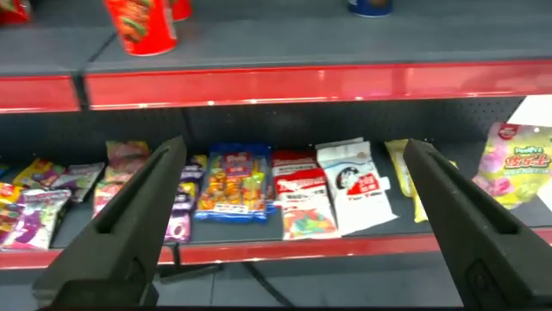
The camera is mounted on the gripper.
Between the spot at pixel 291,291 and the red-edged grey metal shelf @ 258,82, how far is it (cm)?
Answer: Around 79.3 centimetres.
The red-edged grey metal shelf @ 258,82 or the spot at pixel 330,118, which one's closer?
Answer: Looks like the red-edged grey metal shelf @ 258,82.
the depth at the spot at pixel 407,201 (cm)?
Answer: Estimated at 67.8 centimetres.
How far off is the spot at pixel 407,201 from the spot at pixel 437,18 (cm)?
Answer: The distance is about 41.5 centimetres.
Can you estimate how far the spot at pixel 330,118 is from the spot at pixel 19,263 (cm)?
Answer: Just about 78.3 centimetres.
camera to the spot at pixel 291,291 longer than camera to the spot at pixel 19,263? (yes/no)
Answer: yes
